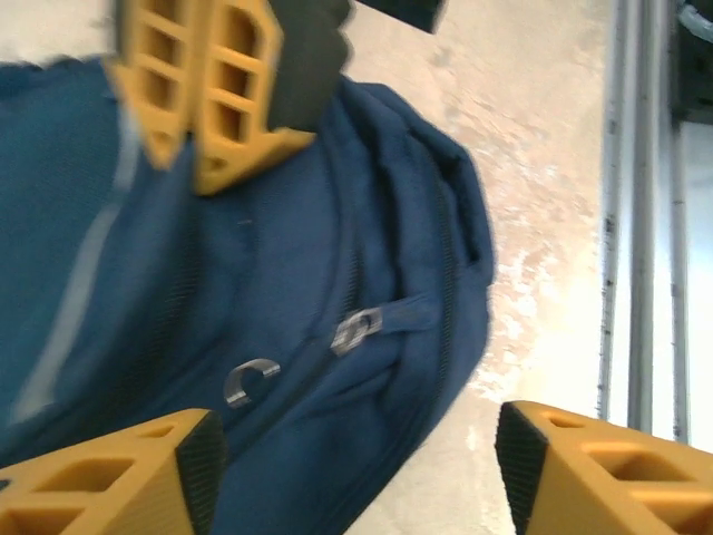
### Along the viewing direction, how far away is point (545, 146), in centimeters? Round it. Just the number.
31

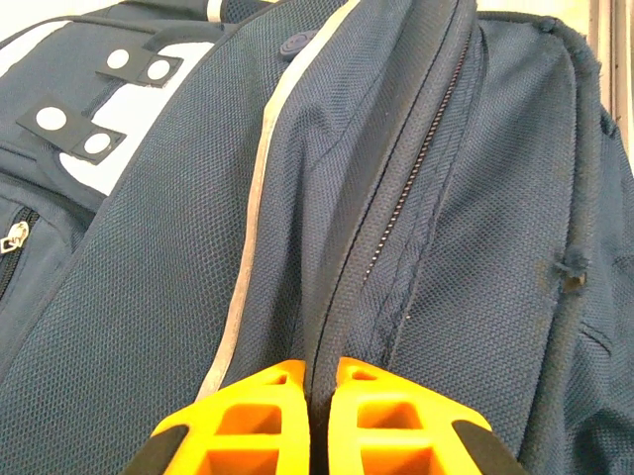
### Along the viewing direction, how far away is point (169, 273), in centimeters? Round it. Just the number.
12

